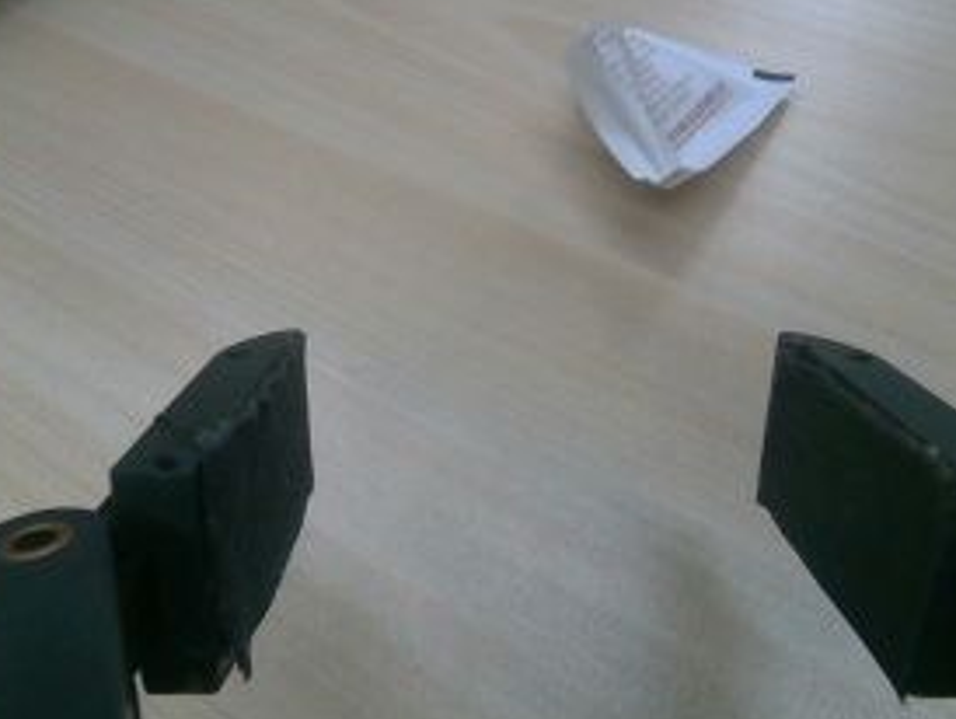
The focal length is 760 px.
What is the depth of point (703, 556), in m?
0.122
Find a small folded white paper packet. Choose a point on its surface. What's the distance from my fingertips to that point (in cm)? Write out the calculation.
Where the fingertips would meet: at (526, 372), depth ≈ 11.2 cm
Small folded white paper packet: at (671, 102), depth ≈ 16.5 cm
Ahead = object depth - fingertip depth = 16.5 - 11.2 = 5.3 cm
Right of the fingertips ≈ 3.6 cm
Down from the fingertips ≈ -5.6 cm
Total distance = √(ahead² + right² + down²) = √(5.3² + 3.6² + (-5.6)²) = 8.5 cm
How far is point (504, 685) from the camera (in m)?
0.111
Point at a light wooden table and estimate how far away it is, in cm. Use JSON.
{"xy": [396, 260], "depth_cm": 15.7}
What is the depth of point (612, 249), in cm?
15.8
